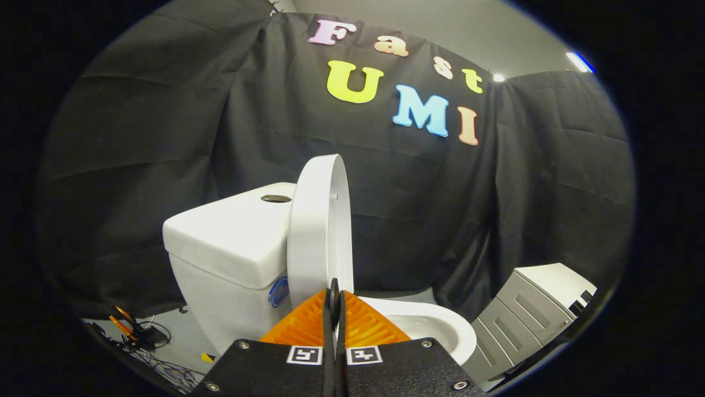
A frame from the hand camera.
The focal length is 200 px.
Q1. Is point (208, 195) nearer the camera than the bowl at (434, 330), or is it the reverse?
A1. bowl at (434, 330)

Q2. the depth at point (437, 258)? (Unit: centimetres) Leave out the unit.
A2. 126.2

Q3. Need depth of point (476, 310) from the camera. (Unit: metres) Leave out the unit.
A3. 1.012

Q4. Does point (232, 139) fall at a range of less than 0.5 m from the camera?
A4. no

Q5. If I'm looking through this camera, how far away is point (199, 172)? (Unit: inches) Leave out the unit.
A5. 29.9

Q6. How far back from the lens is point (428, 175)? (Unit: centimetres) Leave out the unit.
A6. 112.5

